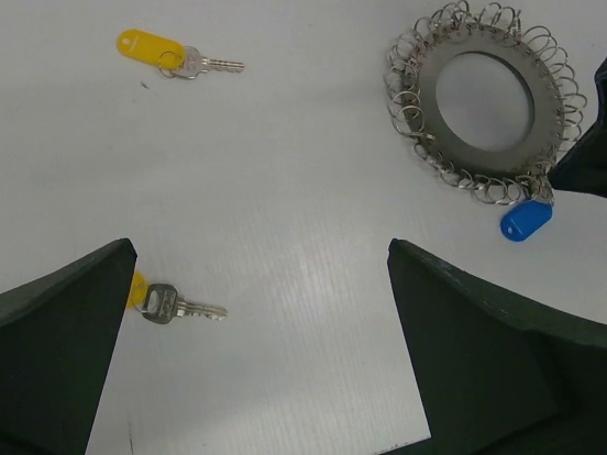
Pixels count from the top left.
Prompt: how long the yellow tag @ (150,48) is?
a) 0.022 meters
b) 0.049 meters
c) 0.033 meters
Response: b)

Prompt: How wide is the small blue key @ (529,215) where the fingers would close on it?
a) 0.040 meters
b) 0.072 meters
c) 0.130 meters
d) 0.022 meters
Response: d)

